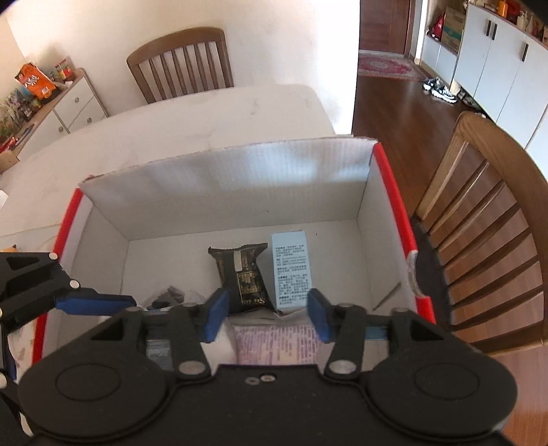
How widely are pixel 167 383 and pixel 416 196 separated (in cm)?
140.0

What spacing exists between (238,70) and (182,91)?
0.281 metres

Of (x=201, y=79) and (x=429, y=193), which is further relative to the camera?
(x=201, y=79)

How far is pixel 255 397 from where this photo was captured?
0.154 ft

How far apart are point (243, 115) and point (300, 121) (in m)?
0.098

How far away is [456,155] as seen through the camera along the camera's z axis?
0.414m

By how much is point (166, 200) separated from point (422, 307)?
225 millimetres

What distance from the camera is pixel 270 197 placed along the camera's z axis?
23.3cm

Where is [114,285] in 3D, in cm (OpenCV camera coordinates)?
(-17.3, 5.7, 24.4)

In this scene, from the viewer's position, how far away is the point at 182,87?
1.006m

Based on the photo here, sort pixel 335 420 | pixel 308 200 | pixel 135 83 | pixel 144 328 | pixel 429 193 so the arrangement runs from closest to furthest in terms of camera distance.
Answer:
pixel 335 420, pixel 144 328, pixel 308 200, pixel 429 193, pixel 135 83

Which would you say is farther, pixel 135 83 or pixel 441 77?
pixel 441 77

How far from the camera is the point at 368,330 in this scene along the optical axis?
3.21 inches

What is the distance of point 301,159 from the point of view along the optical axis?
0.195 metres

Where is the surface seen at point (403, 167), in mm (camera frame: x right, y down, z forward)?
(773, -385, 1278)

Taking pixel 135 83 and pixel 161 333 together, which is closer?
pixel 161 333

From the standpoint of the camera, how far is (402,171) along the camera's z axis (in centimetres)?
126.7

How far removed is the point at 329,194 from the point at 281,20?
0.996m

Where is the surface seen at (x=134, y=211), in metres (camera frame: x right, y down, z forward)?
(-0.139, -0.025, 0.238)

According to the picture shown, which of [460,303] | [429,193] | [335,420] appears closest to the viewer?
[335,420]

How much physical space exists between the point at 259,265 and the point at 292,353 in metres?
0.083

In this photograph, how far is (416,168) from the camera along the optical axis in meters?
1.267

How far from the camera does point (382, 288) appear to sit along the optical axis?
18.9 cm
